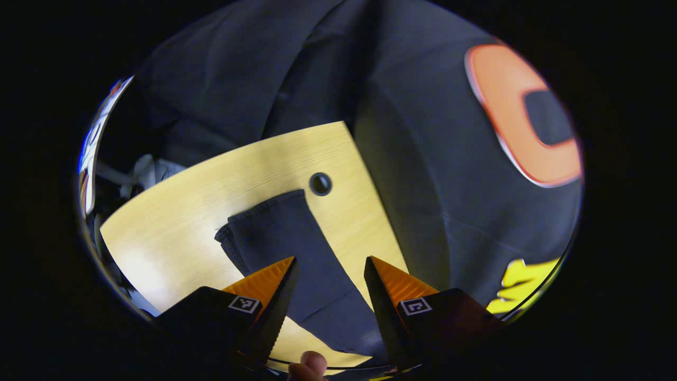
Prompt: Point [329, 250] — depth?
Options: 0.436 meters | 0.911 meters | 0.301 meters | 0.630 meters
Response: 0.301 meters

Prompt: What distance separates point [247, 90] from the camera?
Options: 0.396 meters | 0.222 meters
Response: 0.396 meters

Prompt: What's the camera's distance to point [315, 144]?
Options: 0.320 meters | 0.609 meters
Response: 0.320 meters

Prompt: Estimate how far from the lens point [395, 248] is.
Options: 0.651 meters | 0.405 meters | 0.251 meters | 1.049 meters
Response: 0.405 meters

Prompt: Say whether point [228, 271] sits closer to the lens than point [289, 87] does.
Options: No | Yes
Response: Yes

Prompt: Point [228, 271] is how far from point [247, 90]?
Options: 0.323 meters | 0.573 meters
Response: 0.573 meters

